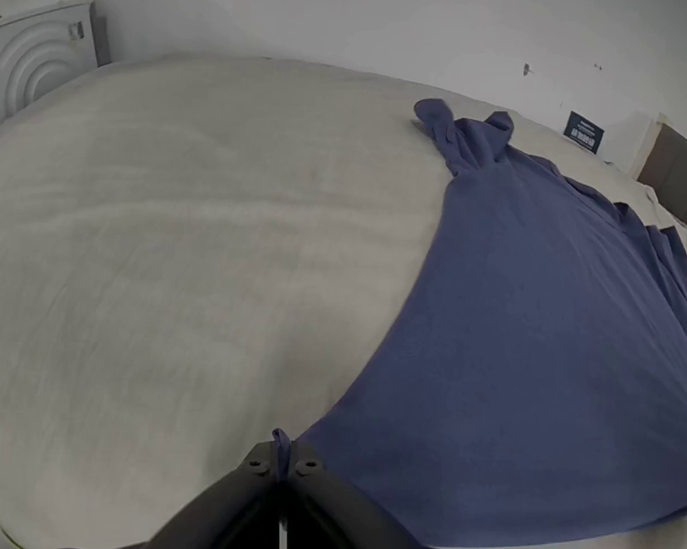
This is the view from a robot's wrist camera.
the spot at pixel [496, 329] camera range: 20.4 centimeters
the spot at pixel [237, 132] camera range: 34.7 centimeters
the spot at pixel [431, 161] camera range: 37.1 centimeters
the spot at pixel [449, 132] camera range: 40.9 centimeters
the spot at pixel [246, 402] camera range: 14.1 centimeters
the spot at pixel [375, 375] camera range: 16.8 centimeters
